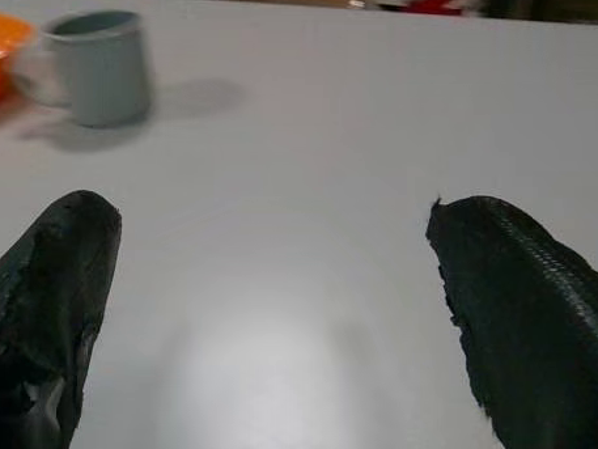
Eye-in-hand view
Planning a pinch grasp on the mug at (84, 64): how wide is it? around 3.7 in
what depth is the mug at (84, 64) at around 16.0 in
